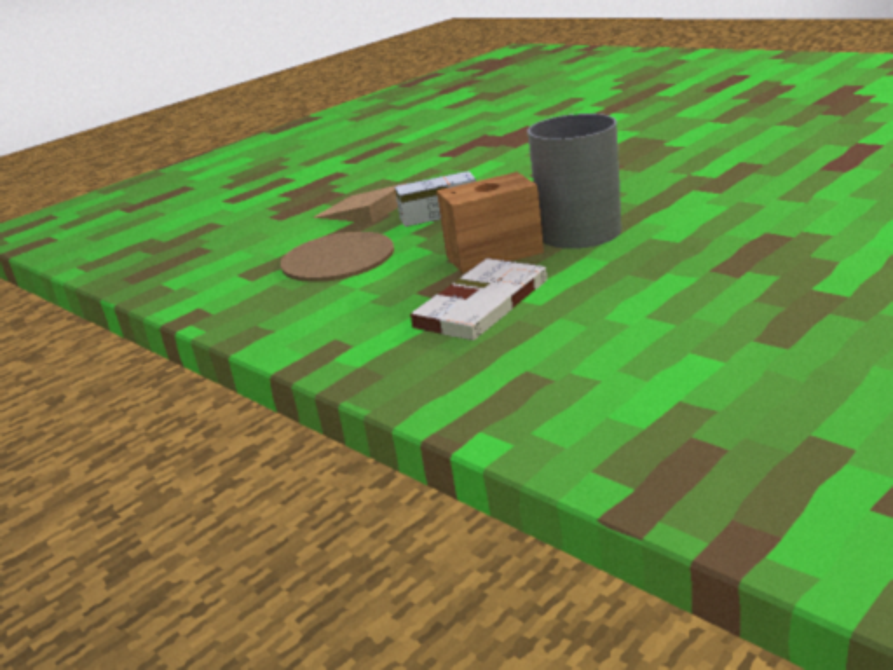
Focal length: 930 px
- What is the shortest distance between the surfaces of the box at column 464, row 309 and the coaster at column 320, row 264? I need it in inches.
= 3.5
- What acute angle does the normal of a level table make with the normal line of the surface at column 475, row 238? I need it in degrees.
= 90
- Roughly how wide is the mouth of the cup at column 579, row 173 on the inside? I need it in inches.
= 2.4
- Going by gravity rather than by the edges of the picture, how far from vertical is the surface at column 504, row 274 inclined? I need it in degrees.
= 90
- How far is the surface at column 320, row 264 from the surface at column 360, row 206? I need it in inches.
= 3.9
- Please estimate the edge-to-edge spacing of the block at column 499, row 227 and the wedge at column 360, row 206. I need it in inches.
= 4.6
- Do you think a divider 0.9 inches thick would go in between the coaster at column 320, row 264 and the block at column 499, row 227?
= Yes.
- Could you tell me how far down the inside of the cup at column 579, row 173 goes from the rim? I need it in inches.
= 3.1
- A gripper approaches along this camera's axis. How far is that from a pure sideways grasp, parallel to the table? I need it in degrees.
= 27
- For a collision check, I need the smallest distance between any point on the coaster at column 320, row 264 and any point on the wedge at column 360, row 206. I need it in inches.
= 1.1
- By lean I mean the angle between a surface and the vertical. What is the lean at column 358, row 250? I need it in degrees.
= 90
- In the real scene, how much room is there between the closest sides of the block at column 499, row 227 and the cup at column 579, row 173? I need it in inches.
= 0.3
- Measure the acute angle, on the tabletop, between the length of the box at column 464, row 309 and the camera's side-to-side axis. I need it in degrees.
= 55
